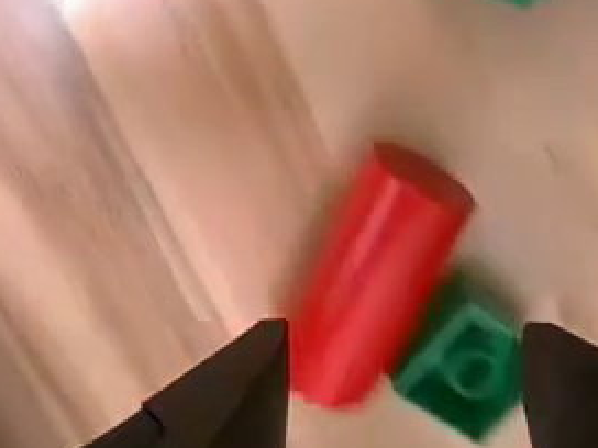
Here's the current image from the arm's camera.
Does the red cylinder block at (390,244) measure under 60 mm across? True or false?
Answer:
True.
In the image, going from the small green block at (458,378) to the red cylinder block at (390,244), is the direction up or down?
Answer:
up
